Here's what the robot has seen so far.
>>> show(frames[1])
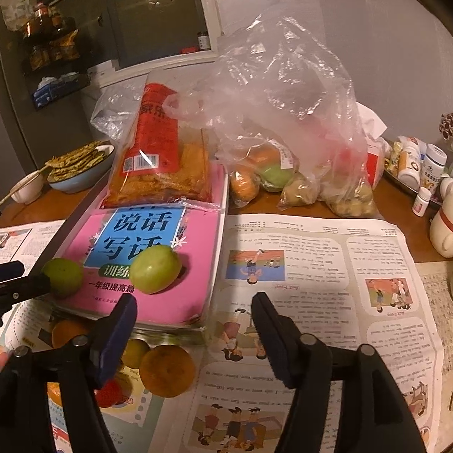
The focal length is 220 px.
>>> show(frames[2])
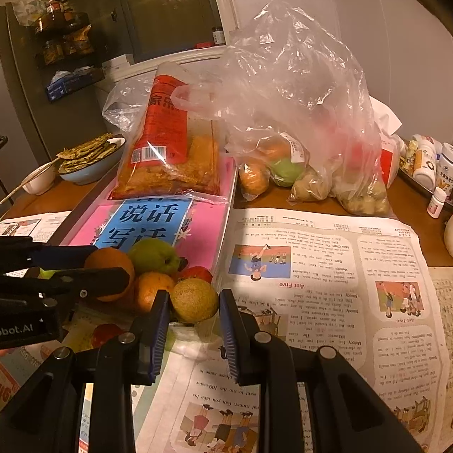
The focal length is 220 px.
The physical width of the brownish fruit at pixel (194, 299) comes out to 2.4 centimeters.
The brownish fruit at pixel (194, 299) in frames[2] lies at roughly 10.8 centimeters from the camera.
